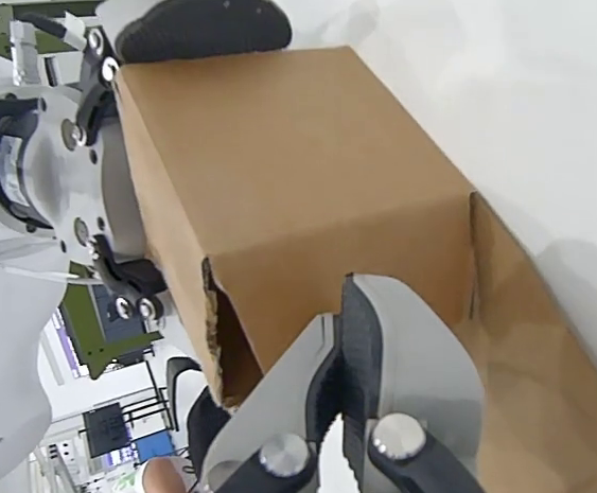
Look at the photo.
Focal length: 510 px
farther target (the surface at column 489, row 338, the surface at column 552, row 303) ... the surface at column 489, row 338
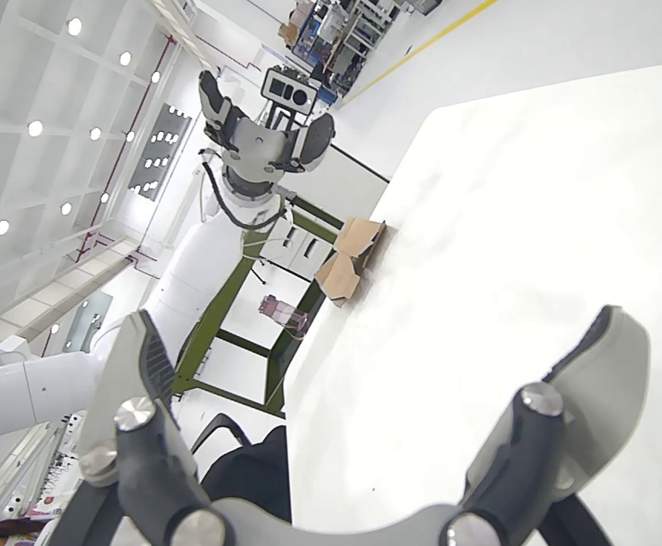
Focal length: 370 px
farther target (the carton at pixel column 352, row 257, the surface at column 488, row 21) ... the surface at column 488, row 21
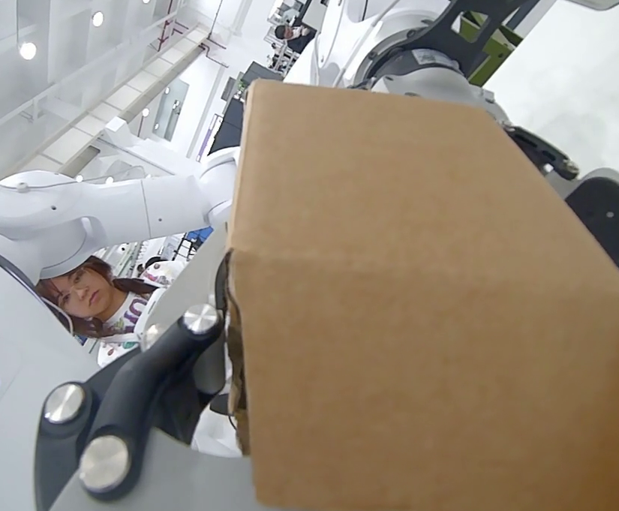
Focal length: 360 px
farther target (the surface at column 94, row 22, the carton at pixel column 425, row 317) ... the surface at column 94, row 22
